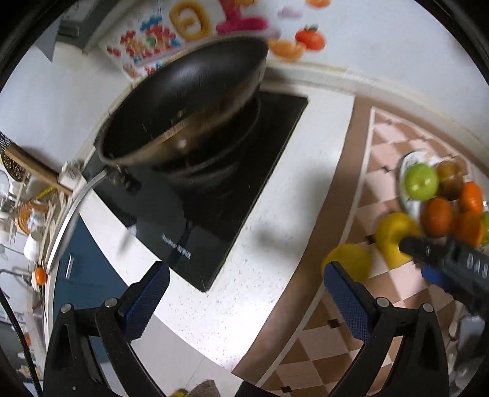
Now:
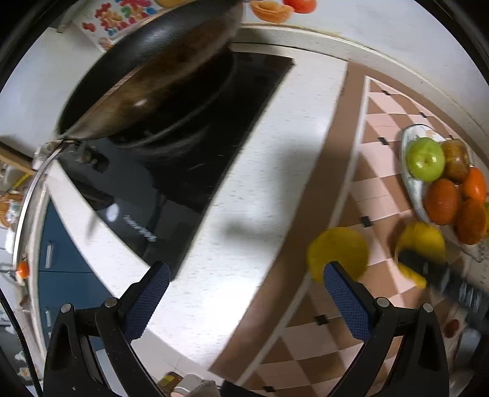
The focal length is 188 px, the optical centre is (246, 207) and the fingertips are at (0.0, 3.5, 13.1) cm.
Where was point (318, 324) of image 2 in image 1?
[331, 327]
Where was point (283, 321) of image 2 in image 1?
[301, 325]
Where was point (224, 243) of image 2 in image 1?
[253, 259]
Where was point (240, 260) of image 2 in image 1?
[266, 273]
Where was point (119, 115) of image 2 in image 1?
[165, 150]
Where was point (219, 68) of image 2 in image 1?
[248, 111]
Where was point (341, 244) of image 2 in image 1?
[348, 256]
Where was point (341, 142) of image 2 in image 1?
[350, 172]
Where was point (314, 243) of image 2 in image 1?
[326, 258]
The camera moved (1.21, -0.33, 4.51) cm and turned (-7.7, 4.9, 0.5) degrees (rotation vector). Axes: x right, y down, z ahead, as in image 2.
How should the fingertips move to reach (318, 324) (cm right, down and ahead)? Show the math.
In image 1: (331, 327)
Lens distortion: too large to triangulate
Depth by eye ≈ 16.3 cm
Right of the camera ≈ 7.9 cm
Down from the camera ≈ 12.6 cm
Offset = (right, down, depth) - fingertips = (7.9, 12.6, 16.3) - (0.0, 3.5, 13.1) = (7.9, 9.1, 3.2) cm
Between the fingers? no
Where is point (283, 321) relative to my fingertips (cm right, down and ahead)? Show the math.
In image 1: (301, 325)
Lens distortion: too large to triangulate
Depth by eye ≈ 17.2 cm
Right of the camera ≈ 4.0 cm
Down from the camera ≈ 12.2 cm
Offset = (right, down, depth) - fingertips = (4.0, 12.2, 17.2) - (0.0, 3.5, 13.1) = (4.0, 8.7, 4.1) cm
Between the fingers? no
